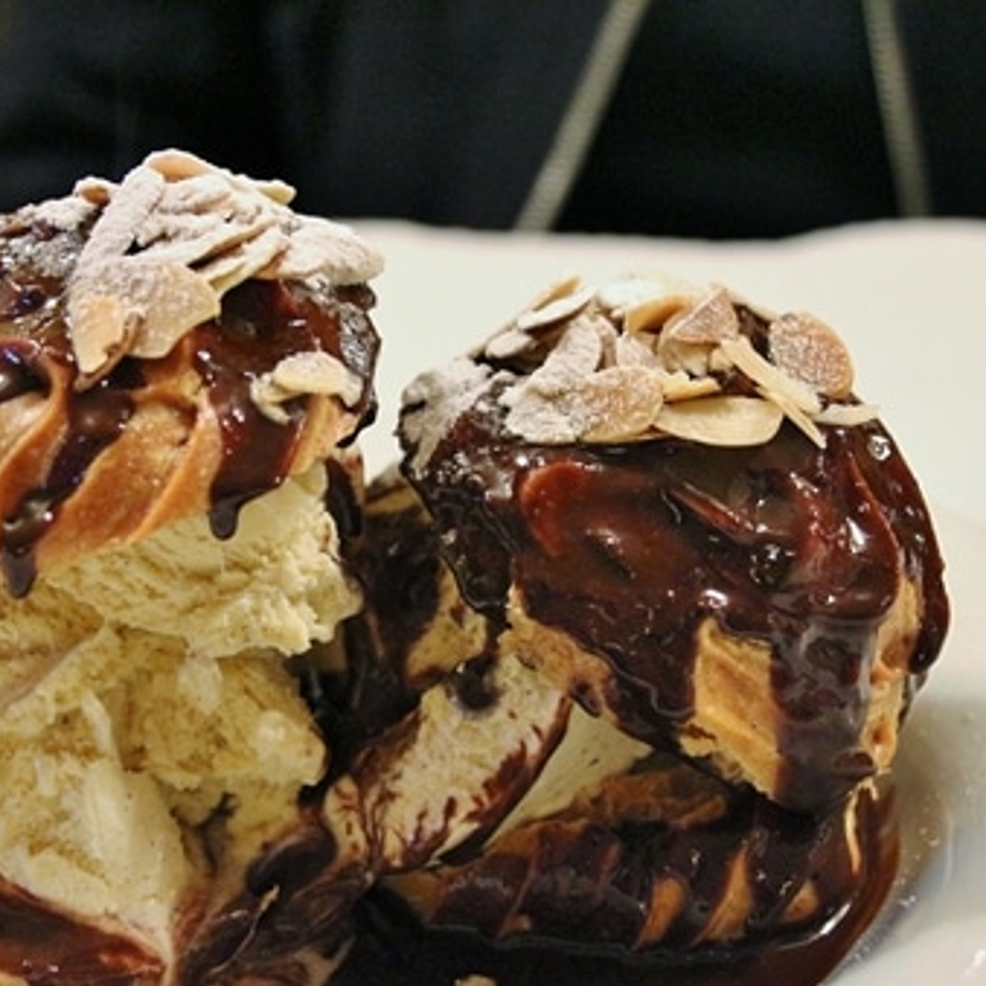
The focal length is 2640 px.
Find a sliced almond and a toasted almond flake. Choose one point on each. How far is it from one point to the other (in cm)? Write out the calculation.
Sliced almond: pixel (722, 420), depth ≈ 29.2 cm
Toasted almond flake: pixel (586, 405), depth ≈ 29.4 cm
Gap in the image plane ≈ 1.5 cm
Depth gap = 29.4 - 29.2 = 0.2 cm
Straight-line distance = √(gap in the image plane² + depth gap²) = √(1.5² + 0.2²) = 1.5 cm
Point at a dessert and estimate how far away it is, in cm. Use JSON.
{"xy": [344, 667], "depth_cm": 32.7}
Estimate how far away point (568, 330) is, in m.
0.309
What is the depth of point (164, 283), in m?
0.287
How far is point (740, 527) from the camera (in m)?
0.287
